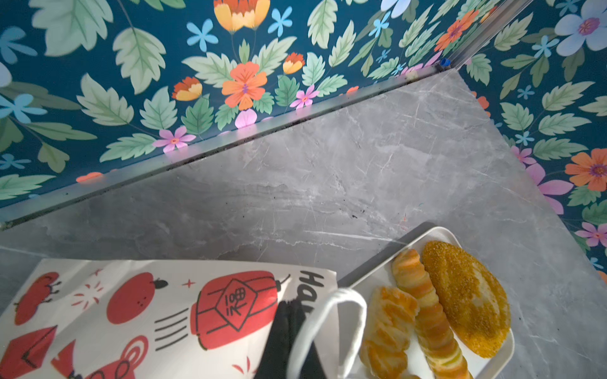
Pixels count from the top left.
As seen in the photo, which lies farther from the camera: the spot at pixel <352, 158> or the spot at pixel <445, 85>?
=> spot at pixel <445, 85>
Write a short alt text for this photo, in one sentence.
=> A festive red-and-white paper bag beside a white tray of breads on a grey marbled surface, by a floral wall.
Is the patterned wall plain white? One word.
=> No
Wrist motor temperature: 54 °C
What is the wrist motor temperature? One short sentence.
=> The wrist motor temperature is 54 °C.
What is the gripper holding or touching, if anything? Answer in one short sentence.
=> It seems to be at the white loop handle of the paper bag, though it's hard to tell if it is gripping it.
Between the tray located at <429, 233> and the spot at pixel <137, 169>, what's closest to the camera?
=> spot at pixel <137, 169>
